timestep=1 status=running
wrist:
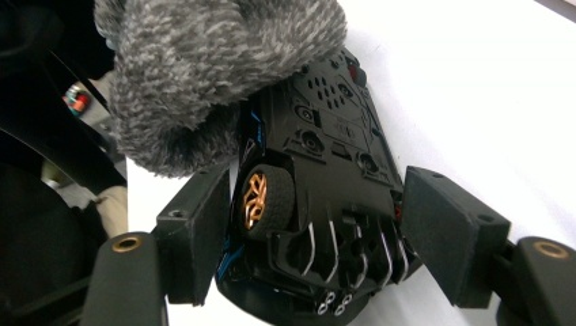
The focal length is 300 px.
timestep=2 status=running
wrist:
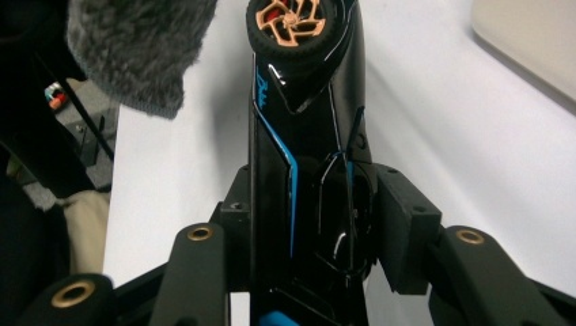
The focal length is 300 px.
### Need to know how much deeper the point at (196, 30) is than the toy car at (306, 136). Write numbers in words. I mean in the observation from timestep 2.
four centimetres

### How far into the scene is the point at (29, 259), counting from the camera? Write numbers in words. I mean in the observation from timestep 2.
twenty-three centimetres

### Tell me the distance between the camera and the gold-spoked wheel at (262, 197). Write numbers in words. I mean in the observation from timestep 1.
eight centimetres

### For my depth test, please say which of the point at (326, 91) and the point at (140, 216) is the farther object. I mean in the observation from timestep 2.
the point at (140, 216)

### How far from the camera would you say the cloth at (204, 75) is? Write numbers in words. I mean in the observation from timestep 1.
nine centimetres

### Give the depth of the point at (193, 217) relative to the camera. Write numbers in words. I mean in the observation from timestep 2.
sixteen centimetres

